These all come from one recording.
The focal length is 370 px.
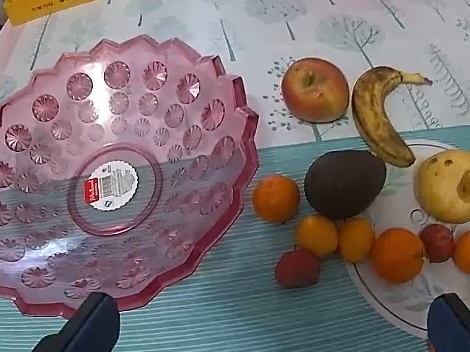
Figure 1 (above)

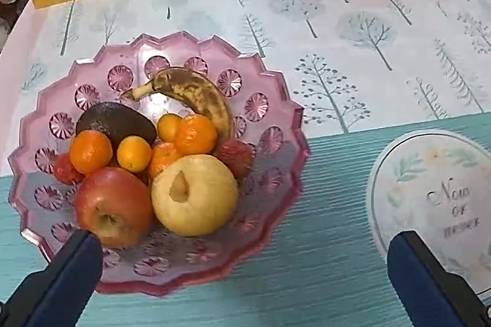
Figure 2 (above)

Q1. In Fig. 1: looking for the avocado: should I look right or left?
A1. Right.

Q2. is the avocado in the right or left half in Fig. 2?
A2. Left.

